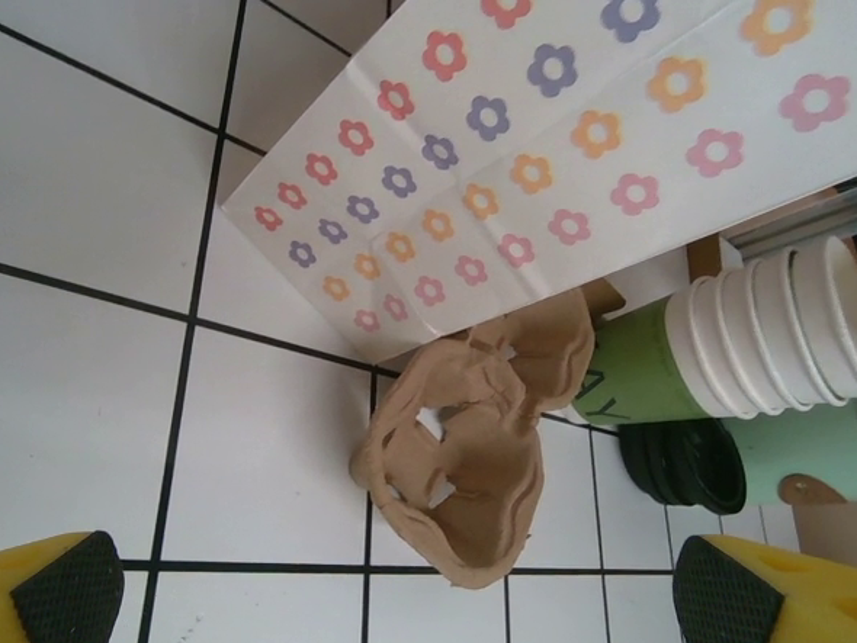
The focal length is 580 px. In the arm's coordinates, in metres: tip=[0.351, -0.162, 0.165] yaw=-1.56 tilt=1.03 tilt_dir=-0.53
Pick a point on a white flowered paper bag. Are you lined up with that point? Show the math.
White flowered paper bag: pixel (552, 160)
Spot straight below the gripper: (113, 563)
Gap right in the image ≈ 0.069 m
Gap up in the image ≈ 0.120 m
Image right, in the arm's axes = (cos(yaw), sin(yaw)) = (cos(-1.56), sin(-1.56)) = (0.011, -1.000)
Image up, in the arm's axes = (-sin(yaw), cos(yaw)) = (1.000, 0.011)
Move = gap right × image right + gap up × image up = 0.069 × (0.011, -1.000) + 0.120 × (1.000, 0.011) = (0.121, -0.068) m
Target = tip + move = (0.351, -0.162) + (0.121, -0.068) = (0.472, -0.230) m
Distance to move = √(0.121² + (-0.068)²) = 0.139 m
Lined up (within 0.02 m)? 0.139 ≥ 0.02, so no
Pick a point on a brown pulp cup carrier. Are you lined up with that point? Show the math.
Brown pulp cup carrier: pixel (472, 436)
Spot straight below the gripper: (113, 563)
Gap right in the image ≈ 0.173 m
Gap up in the image ≈ 0.068 m
Image right, in the arm's axes = (cos(yaw), sin(yaw)) = (cos(-1.56), sin(-1.56)) = (0.011, -1.000)
Image up, in the arm's axes = (-sin(yaw), cos(yaw)) = (1.000, 0.011)
Move = gap right × image right + gap up × image up = 0.173 × (0.011, -1.000) + 0.068 × (1.000, 0.011) = (0.070, -0.172) m
Target = tip + move = (0.351, -0.162) + (0.070, -0.172) = (0.421, -0.334) m
Distance to move = √(0.070² + (-0.172)²) = 0.186 m
Lined up (within 0.02 m)? 0.186 ≥ 0.02, so no
